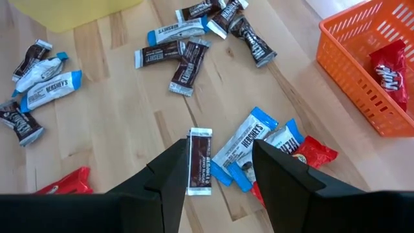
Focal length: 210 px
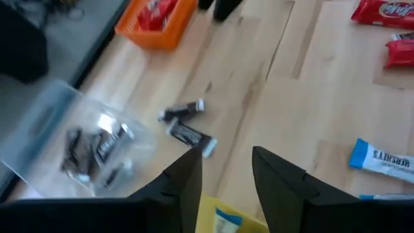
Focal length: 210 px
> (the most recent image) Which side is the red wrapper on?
right
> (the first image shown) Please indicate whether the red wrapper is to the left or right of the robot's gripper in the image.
right
